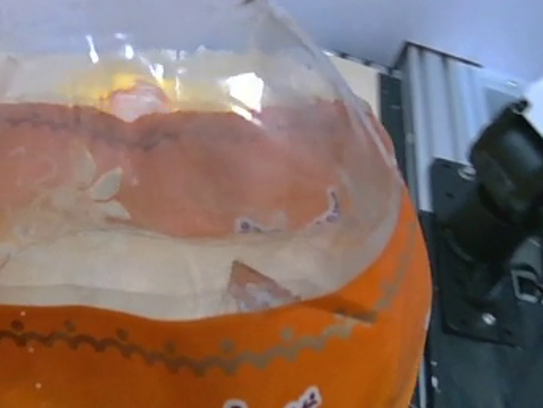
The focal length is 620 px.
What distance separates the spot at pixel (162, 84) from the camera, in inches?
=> The depth is 3 inches.
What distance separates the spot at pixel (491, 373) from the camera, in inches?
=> The depth is 19 inches.
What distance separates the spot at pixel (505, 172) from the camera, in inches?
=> The depth is 19 inches.
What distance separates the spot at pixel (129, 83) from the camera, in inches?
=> The depth is 3 inches.
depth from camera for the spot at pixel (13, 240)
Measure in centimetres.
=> It's about 6 centimetres away.
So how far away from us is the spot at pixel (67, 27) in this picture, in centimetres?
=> About 6 centimetres from the camera.
